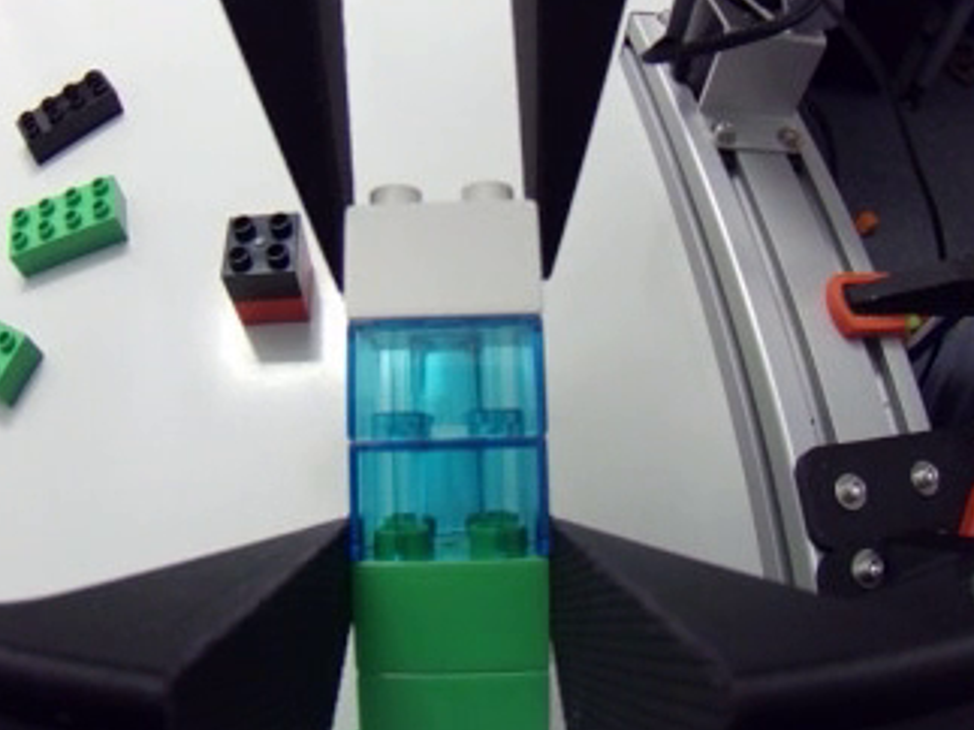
> Guess the length of the translucent blue brick near column 447, row 375. (in centimetres)
3.0 cm
